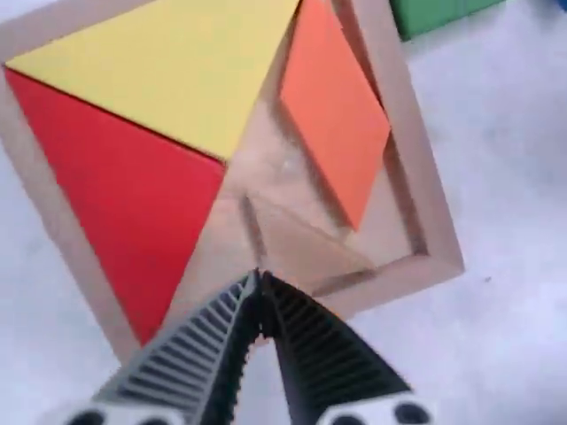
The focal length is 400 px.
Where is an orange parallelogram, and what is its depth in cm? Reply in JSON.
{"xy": [336, 116], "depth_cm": 11.8}
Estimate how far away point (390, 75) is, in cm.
11.6
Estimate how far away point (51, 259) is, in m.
0.14
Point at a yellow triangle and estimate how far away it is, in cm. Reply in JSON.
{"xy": [178, 62], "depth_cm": 11.1}
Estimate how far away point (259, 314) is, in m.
0.12
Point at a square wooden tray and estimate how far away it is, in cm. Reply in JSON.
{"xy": [427, 232], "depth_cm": 12.8}
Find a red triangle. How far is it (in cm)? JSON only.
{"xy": [125, 196], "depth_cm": 12.0}
